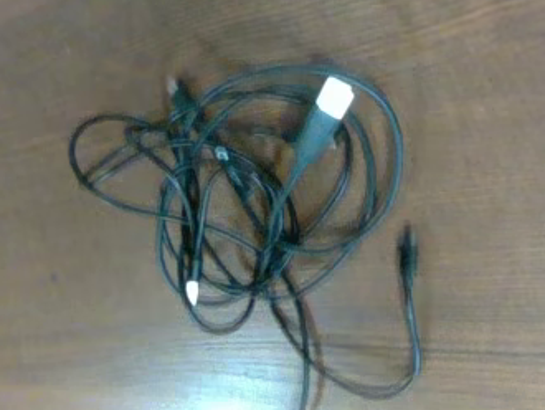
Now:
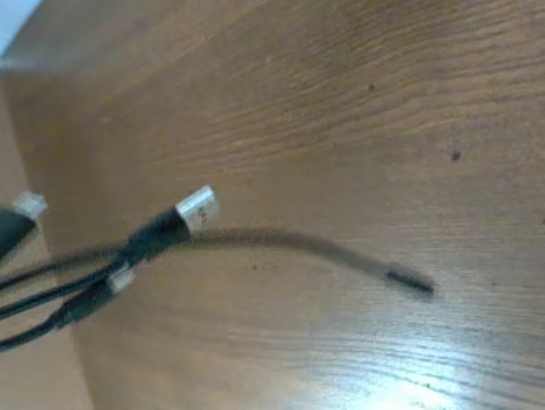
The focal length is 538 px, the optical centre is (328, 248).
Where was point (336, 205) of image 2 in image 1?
[146, 201]
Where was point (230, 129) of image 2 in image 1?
[23, 127]
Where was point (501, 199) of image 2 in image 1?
[305, 182]
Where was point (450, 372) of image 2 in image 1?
[266, 355]
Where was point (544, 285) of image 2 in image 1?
[345, 257]
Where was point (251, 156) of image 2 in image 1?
[49, 155]
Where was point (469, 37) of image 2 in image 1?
[272, 35]
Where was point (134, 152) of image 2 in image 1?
out of view
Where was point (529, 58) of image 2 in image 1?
[323, 55]
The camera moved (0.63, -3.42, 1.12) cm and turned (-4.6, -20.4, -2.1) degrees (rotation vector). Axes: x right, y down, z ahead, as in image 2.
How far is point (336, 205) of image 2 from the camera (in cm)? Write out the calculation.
Same point in image 1: (146, 201)
Lens distortion: small
Corrected for the turn = (146, 201) rotated by (4.6, 20.4, 2.1) degrees = (346, 157)
Disparity in y = 157 − 205 = -48 px
Pixels from centre = 157 − 248 = -91 px
Depth = (focal length × move down − pixels from centre × move ahead) / disparity = (538 × (-3.42) − (-91) × 1.12) / (-48) = (-1839.96 − (-101.92)) / (-48) = -1738.04 / (-48) = 36.2 cm
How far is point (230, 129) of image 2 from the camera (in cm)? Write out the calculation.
Same point in image 1: (23, 127)
Lens distortion: small
Corrected for the turn = (23, 127) rotated by (4.6, 20.4, 2.1) degrees = (243, 91)
Disparity in y = 91 − 129 = -38 px
Pixels from centre = 91 − 248 = -157 px
Depth = (focal length × move down − pixels from centre × move ahead) / disparity = (538 × (-3.42) − (-157) × 1.12) / (-38) = (-1839.96 − (-175.84)) / (-38) = -1664.12 / (-38) = 43.8 cm
